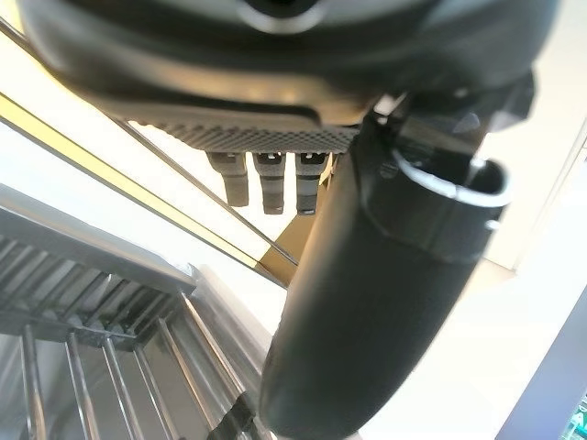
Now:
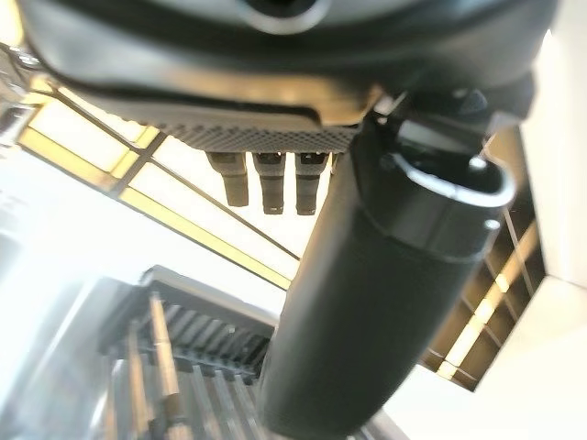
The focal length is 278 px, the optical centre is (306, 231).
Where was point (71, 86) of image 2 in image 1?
on the gripper
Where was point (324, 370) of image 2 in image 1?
on the gripper
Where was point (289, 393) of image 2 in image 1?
on the gripper
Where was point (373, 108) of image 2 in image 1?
on the gripper
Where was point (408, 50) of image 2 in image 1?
on the gripper
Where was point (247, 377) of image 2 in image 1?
[121, 341]
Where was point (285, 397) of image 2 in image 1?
on the gripper
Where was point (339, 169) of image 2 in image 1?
on the gripper
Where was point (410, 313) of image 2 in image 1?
on the gripper
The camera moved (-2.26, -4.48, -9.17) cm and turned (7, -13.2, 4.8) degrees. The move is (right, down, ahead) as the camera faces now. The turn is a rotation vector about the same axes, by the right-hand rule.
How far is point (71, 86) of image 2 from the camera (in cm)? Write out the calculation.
In image 1: it moves with the camera, so can't triangulate
Estimated depth ≈ 4.9 cm
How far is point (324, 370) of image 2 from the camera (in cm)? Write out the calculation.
In image 1: it moves with the camera, so can't triangulate
Estimated depth ≈ 7.4 cm
